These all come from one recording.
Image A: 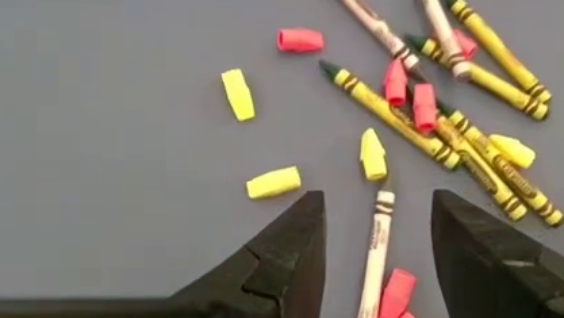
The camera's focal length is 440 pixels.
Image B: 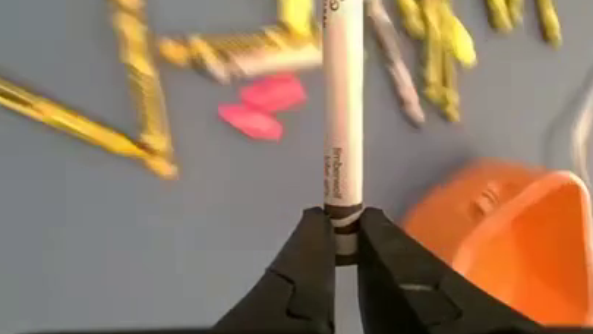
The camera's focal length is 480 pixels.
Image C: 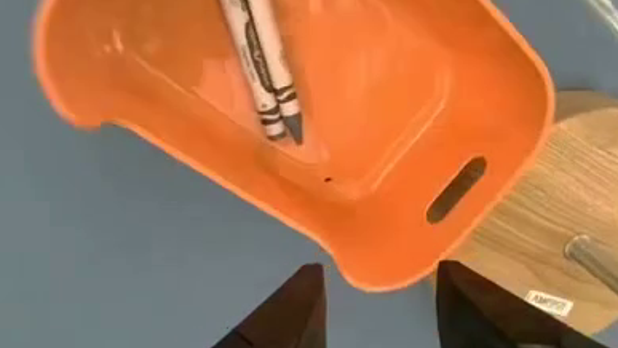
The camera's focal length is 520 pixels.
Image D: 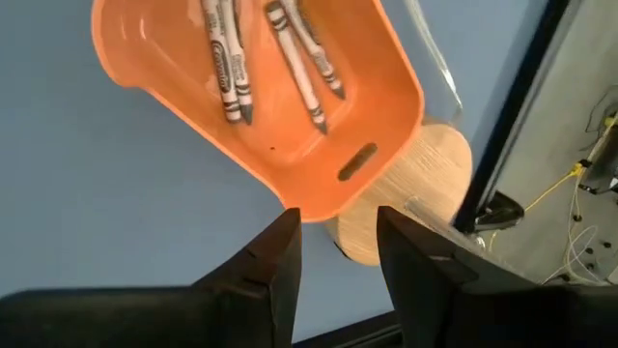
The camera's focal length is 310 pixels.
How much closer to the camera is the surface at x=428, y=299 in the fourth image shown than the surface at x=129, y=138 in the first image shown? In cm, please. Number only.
15
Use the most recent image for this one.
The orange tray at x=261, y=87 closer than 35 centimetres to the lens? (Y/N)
Y
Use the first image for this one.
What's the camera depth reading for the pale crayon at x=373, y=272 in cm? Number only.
20
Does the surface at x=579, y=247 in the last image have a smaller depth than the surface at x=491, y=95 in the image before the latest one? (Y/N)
N
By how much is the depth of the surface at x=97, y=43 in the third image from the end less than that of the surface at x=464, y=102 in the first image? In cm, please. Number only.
4
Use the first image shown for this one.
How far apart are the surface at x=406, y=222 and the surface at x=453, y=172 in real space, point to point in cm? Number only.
4
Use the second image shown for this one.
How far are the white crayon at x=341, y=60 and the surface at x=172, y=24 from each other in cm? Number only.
13
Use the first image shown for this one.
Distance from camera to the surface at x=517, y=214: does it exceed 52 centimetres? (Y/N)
N
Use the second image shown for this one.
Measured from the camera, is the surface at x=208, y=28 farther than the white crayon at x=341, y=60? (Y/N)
Y
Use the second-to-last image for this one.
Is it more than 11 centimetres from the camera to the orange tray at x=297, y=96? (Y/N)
Y
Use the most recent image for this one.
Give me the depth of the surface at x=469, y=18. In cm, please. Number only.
24
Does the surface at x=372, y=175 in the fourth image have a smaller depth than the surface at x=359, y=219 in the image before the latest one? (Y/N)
Y
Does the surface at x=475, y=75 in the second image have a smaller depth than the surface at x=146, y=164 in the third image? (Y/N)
N
